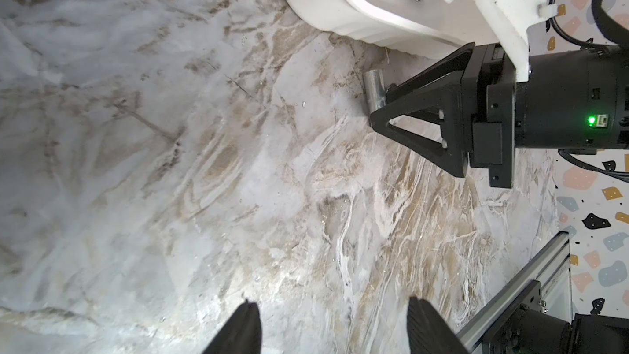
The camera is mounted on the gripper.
The straight-line distance between the gripper tips and the white storage box at (329,5) is 0.161 metres.
To aim the arm at the small chrome socket at (377,87), jog it 0.036 metres to the right and 0.015 metres up.
The remaining forward travel before the fingers are even with the small chrome socket at (377,87) is 0.187 metres.
